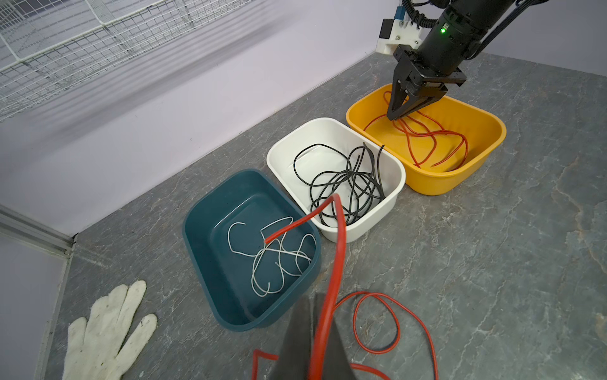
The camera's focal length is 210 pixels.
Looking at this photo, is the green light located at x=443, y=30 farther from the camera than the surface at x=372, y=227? nope
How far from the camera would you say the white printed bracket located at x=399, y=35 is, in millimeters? Around 326 mm.
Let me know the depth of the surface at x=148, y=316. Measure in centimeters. The camera is 35.0 cm from the surface at x=148, y=316.
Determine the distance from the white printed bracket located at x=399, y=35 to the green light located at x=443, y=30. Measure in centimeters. I get 7.9 cm.
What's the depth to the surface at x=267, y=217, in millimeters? Somewhere near 407 mm.
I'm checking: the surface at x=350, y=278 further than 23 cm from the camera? yep
